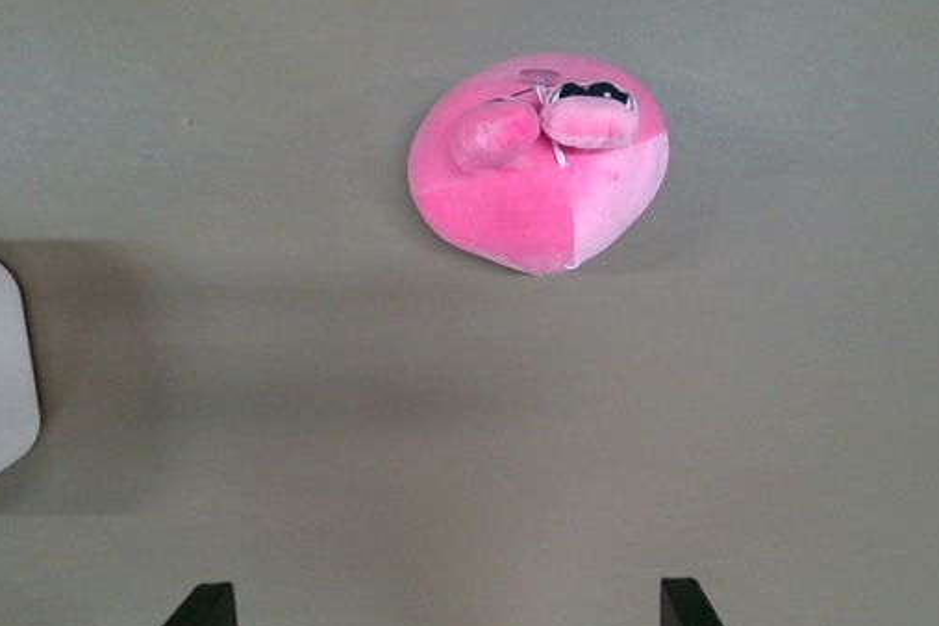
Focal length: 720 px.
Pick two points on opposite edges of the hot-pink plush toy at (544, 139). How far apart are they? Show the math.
True span ≈ 15.4 cm
Endpoints: (498, 261), (578, 55)
Span in the image = √((578 − 498)² + (261 − 55)²) = 221 px
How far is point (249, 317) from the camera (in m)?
0.621
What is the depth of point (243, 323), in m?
0.622
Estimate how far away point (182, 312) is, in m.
0.622
